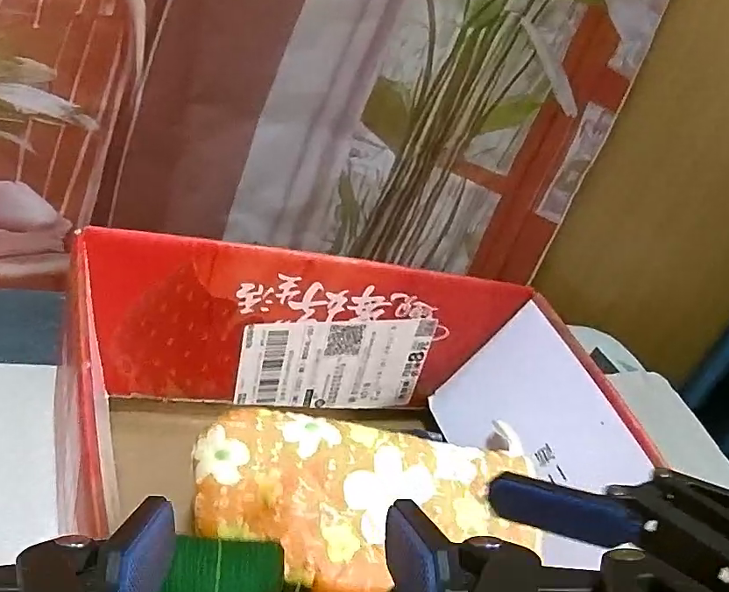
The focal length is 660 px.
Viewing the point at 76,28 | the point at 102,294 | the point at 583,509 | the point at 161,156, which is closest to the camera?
the point at 583,509

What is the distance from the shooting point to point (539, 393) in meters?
0.41

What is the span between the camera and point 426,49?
1.852 feet

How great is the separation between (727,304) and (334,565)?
2.263ft

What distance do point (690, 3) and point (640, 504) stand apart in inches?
25.40

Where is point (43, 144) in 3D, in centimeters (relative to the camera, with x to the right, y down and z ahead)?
(-25.8, -13.0, 48.1)

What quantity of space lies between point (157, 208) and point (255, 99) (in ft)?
0.44

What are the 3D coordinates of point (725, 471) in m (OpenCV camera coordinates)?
(0.395, 0.176, 0.610)

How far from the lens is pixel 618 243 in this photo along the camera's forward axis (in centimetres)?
76.7

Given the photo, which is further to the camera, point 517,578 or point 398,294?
point 398,294

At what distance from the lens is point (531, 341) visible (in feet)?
1.42

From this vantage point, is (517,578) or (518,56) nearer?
(517,578)

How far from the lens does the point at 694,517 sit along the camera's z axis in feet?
0.64

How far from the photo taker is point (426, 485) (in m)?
0.33

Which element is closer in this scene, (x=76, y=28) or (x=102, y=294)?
(x=102, y=294)

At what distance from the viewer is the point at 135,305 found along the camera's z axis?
334 mm

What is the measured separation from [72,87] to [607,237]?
614mm

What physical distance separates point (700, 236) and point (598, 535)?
25.60 inches

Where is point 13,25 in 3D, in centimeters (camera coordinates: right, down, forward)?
(-25.5, -21.1, 41.2)

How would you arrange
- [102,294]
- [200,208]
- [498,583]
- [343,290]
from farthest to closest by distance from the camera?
1. [200,208]
2. [343,290]
3. [102,294]
4. [498,583]

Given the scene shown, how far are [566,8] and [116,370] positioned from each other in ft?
1.73

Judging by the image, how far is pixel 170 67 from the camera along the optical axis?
0.49 meters

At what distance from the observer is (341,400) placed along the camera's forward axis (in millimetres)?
434
